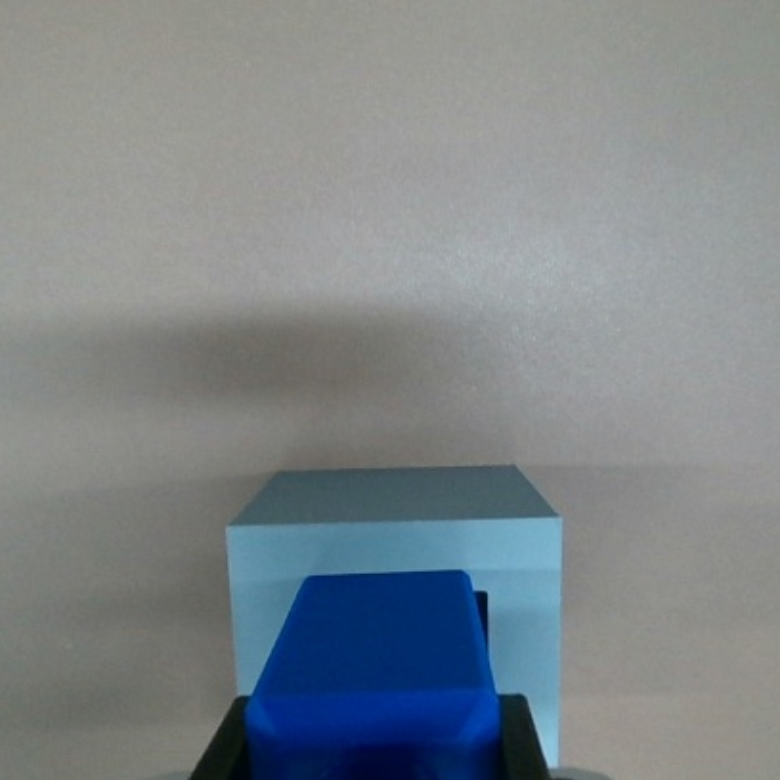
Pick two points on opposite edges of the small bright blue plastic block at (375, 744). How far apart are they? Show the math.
Physical size ≈ 4.3 cm
Endpoints: (251, 744), (498, 744)
Apparent size = 498 − 251 = 247 px
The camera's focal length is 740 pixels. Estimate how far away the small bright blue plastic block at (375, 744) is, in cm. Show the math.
Distance = focal length × physical size ÷ apparent size = 740 × 4.3 ÷ 247 = 12.9 cm
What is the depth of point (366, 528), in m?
0.20
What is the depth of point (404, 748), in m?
0.13
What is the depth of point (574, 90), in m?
0.26
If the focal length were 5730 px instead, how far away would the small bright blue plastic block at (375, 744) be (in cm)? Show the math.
Distance = focal length × physical size ÷ apparent size = 5730 × 4.3 ÷ 247 = 99.8 cm
